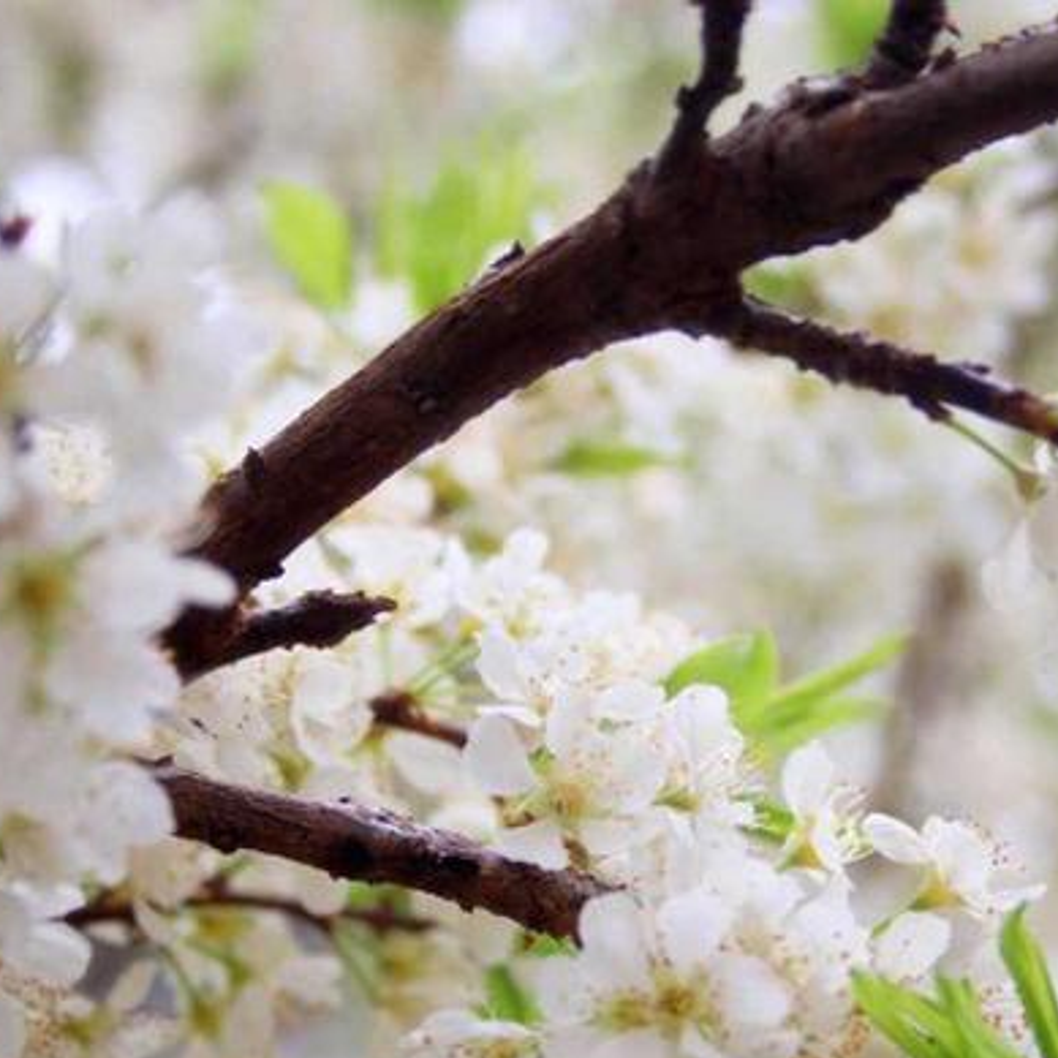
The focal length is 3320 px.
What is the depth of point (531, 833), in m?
0.389
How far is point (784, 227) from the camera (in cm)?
34.3
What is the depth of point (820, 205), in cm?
34.1
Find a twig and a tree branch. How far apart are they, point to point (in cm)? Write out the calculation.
Twig: at (379, 849), depth ~ 38.6 cm
Tree branch: at (1056, 431), depth ~ 34.8 cm
Difference across the image ~ 8.8 cm
Depth difference = 38.6 - 34.8 = 3.8 cm
Total distance = sqrt(difference across the image**2 + depth difference**2) = sqrt(8.8**2 + 3.8**2) = 9.6 cm
